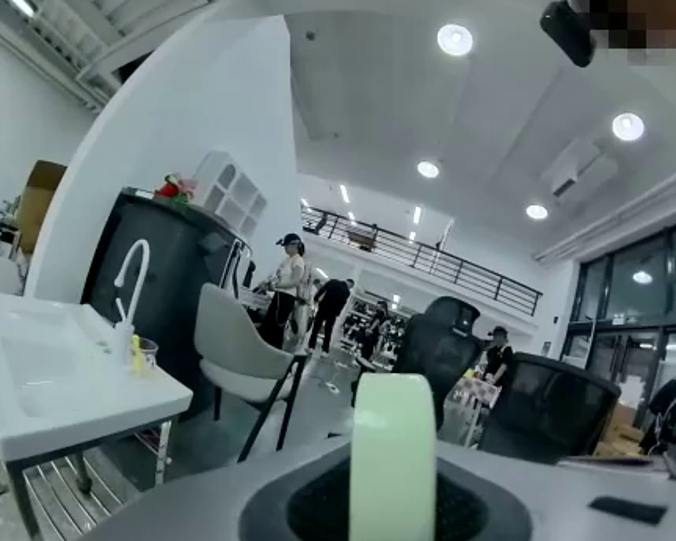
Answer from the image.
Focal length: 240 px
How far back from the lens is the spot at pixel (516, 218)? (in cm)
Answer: 551.2cm
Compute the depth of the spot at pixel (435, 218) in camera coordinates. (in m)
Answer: 6.447m
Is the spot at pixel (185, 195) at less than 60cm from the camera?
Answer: No
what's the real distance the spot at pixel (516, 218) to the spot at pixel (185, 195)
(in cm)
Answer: 724.7cm
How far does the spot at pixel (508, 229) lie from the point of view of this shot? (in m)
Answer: 5.761m
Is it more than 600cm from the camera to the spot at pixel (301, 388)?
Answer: No
